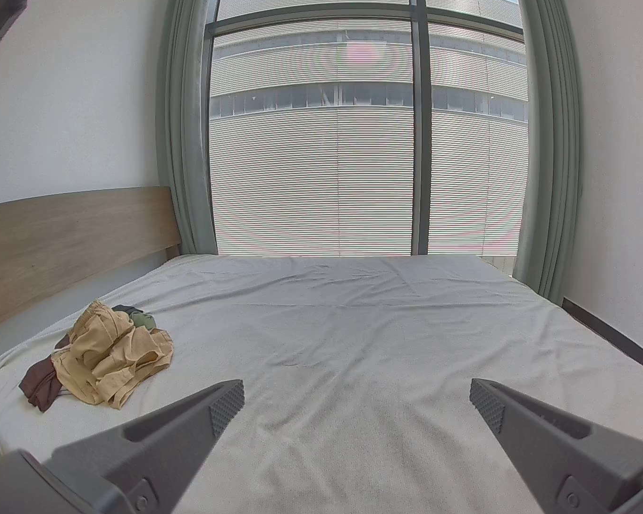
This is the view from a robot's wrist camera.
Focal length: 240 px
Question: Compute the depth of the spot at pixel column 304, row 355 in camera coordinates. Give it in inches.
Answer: 22.9 inches

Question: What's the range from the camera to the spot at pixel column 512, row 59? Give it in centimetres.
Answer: 106.2 centimetres

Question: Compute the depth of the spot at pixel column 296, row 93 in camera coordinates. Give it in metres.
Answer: 1.417 metres

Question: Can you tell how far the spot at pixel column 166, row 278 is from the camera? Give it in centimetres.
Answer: 117.0 centimetres

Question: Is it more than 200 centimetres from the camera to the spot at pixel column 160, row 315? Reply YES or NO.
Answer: NO

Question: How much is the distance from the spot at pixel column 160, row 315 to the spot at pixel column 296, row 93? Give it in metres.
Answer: 1.456 metres

